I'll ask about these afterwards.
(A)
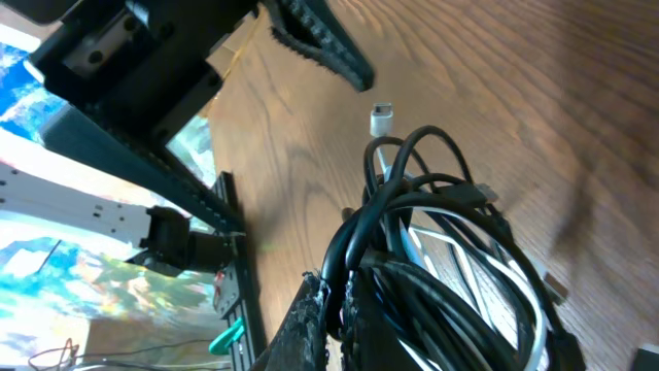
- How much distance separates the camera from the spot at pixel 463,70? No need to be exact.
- 33 centimetres
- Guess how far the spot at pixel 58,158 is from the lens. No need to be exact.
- 94 centimetres
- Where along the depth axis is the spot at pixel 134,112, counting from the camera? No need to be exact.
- 16 centimetres
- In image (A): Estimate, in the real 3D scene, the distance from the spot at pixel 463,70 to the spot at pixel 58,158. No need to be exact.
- 109 centimetres
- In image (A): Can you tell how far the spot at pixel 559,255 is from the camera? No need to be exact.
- 23 centimetres
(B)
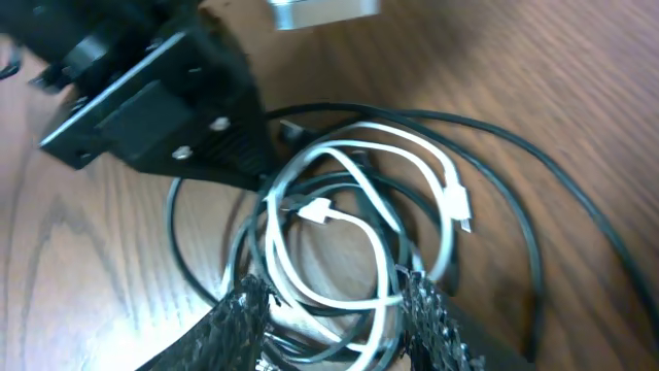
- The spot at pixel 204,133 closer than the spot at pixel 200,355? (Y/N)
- N
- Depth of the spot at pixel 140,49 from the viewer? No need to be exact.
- 11 centimetres
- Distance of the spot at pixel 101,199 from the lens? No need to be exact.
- 23 centimetres
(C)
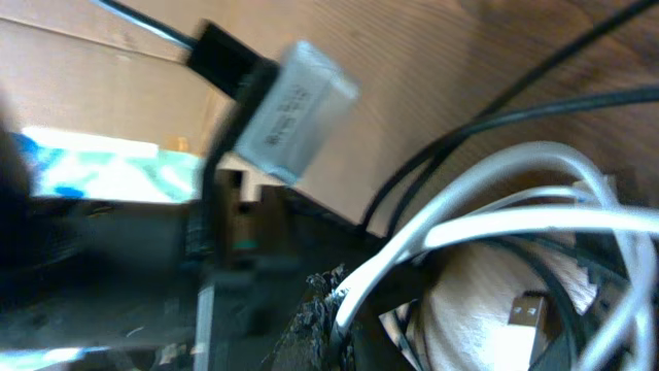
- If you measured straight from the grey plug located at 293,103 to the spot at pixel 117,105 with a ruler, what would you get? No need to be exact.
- 76 centimetres
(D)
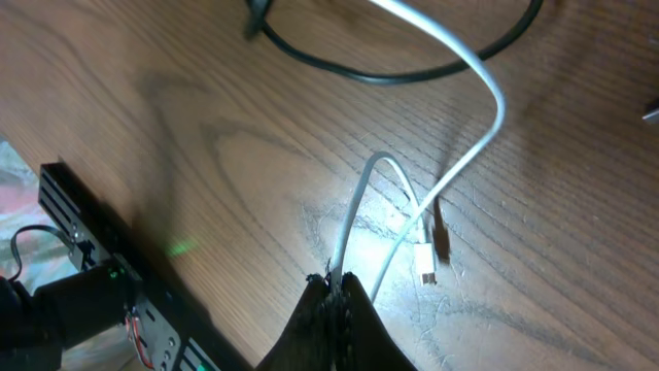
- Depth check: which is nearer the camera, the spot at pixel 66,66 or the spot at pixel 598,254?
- the spot at pixel 598,254
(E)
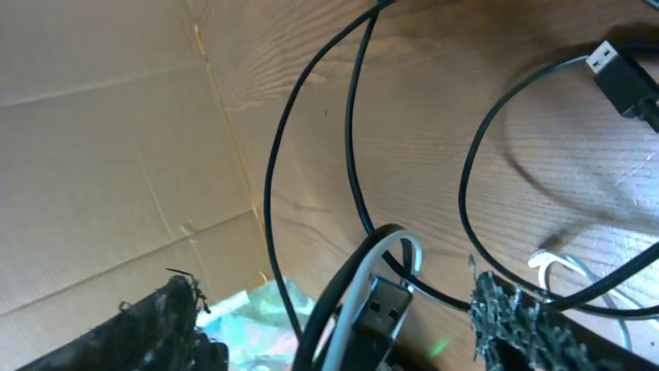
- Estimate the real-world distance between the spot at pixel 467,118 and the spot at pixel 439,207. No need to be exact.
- 9 centimetres
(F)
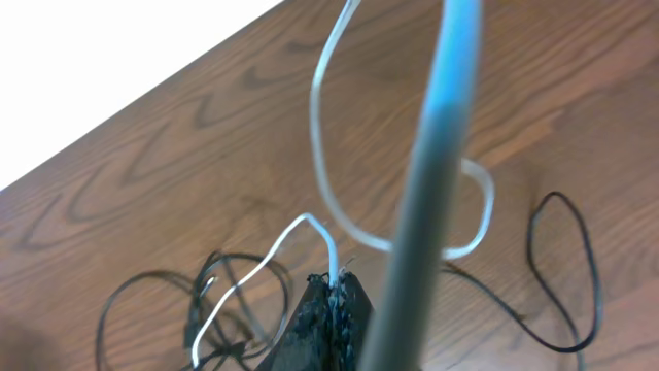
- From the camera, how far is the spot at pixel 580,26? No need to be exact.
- 39 centimetres
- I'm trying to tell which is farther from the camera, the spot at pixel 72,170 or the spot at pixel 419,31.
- the spot at pixel 72,170
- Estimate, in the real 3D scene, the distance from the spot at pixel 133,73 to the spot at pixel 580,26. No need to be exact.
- 58 centimetres
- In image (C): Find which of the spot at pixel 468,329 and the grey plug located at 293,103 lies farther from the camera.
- the spot at pixel 468,329
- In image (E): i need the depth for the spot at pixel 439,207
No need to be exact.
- 30 centimetres
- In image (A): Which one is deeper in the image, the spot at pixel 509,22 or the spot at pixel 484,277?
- the spot at pixel 509,22
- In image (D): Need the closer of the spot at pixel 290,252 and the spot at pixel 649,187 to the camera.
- the spot at pixel 649,187
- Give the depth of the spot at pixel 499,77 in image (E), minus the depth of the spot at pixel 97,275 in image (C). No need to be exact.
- 10 centimetres
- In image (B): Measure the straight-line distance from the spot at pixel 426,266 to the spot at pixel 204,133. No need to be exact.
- 12 centimetres
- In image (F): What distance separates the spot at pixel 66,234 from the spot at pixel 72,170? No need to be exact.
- 10 centimetres
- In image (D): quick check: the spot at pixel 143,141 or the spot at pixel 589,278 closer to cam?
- the spot at pixel 589,278
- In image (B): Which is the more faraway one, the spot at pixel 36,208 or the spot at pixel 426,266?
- the spot at pixel 36,208
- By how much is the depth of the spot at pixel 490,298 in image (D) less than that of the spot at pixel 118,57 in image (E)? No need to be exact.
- 53 centimetres
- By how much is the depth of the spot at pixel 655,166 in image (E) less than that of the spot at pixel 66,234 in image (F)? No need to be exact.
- 33 centimetres
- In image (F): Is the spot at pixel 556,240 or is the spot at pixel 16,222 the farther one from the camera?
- the spot at pixel 16,222
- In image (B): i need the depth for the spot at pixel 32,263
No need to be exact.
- 22 centimetres
